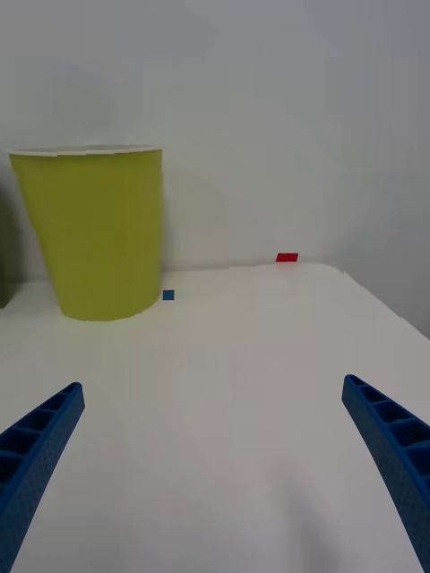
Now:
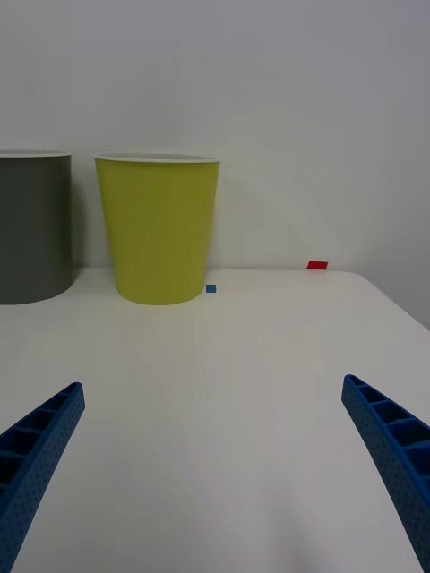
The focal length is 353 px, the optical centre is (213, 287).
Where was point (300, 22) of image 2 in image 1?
out of view
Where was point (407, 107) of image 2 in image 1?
[370, 77]
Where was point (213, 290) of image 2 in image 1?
[171, 297]
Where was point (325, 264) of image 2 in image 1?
[295, 256]
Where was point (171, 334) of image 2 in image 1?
[120, 356]
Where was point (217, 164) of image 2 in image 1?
[159, 151]
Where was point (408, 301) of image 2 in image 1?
[385, 287]
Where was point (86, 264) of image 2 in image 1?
[28, 277]
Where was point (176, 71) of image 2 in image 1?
[106, 45]
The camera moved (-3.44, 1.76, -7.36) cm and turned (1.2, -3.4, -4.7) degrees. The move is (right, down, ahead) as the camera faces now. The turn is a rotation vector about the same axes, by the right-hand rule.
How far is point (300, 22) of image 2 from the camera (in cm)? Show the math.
Same point in image 1: out of view, so can't triangulate
Estimated depth ~ 57.8 cm
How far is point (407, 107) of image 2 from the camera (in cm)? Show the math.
Same point in image 1: (370, 77)
Lens distortion: small
With the camera's turn undone = (370, 77) rotated by (-1.2, 3.4, 4.7) degrees = (411, 95)
Parallax in y = 95 - 107 = -12 px
Pixels from centre = 95 - 287 = -192 px
Depth = (focal length * move down - pixels from centre * move ahead) / parallax = (353 * 1.76 - (-192) * (-7.36)) / (-12) = (621.28 - 1413.12) / (-12) = -791.84 / (-12) = 66.0 cm
